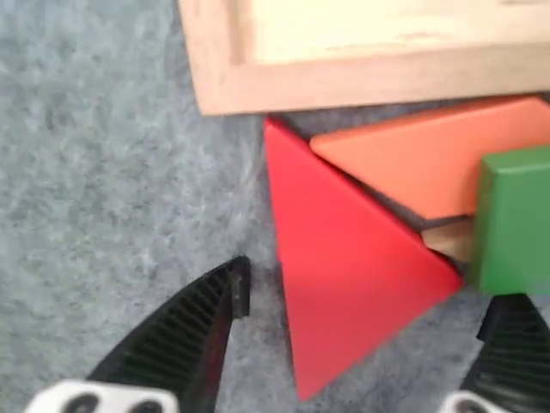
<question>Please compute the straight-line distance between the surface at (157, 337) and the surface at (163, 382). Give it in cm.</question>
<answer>Just about 1.3 cm.</answer>
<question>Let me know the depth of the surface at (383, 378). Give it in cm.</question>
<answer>13.4 cm.</answer>
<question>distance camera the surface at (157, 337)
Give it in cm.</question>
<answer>8.9 cm or so.</answer>
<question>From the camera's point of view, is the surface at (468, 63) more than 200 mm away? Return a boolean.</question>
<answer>false</answer>
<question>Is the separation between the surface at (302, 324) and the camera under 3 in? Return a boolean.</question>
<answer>false</answer>
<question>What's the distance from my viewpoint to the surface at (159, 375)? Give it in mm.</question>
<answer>Looks like 79 mm.</answer>
